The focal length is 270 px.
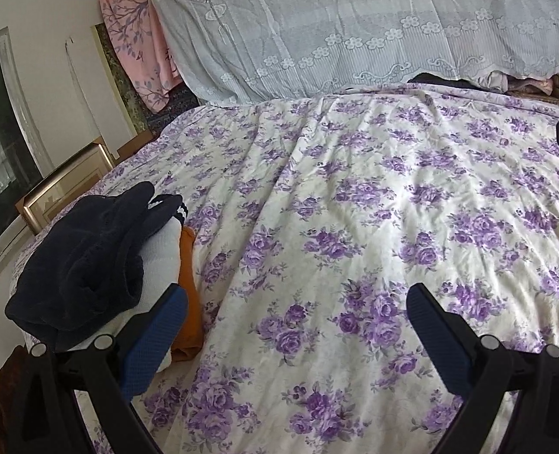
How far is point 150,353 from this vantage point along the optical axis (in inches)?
3.10

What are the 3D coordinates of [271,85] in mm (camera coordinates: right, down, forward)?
(-34, -491, 839)

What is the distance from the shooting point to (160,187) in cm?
57.6

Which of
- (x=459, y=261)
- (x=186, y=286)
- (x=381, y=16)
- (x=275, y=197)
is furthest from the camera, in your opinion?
(x=381, y=16)

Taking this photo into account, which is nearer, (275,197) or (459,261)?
(459,261)

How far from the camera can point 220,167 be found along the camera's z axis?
1.846 feet

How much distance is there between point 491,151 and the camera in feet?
1.133

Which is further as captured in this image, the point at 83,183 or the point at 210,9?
the point at 83,183

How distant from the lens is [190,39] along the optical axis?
2.666 feet

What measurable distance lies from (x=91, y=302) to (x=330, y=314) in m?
0.194

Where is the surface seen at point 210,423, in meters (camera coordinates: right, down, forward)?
(-0.056, 0.152, 0.160)

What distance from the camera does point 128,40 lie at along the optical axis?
1.066m

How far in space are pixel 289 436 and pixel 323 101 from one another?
0.708 m

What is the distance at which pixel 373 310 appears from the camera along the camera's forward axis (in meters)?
0.214

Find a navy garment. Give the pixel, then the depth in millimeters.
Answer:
[84,257], 181 millimeters

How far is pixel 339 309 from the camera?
0.726 ft

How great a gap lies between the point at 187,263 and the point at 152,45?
134.8 centimetres

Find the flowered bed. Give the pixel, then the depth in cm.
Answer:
(387, 206), 31.0 cm

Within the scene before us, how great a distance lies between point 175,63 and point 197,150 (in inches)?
24.11
